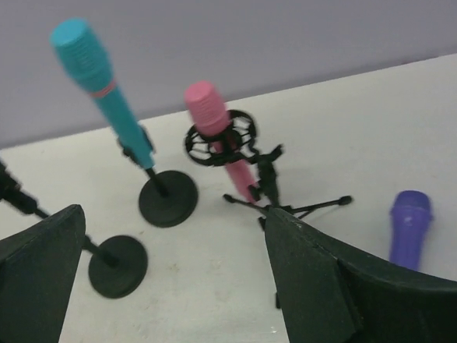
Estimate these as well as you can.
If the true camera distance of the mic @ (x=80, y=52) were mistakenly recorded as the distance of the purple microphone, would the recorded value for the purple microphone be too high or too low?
Too low
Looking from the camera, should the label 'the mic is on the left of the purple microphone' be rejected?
No
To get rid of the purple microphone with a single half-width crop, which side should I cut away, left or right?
Right
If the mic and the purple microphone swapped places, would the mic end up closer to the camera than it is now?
No
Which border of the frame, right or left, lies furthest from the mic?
Right
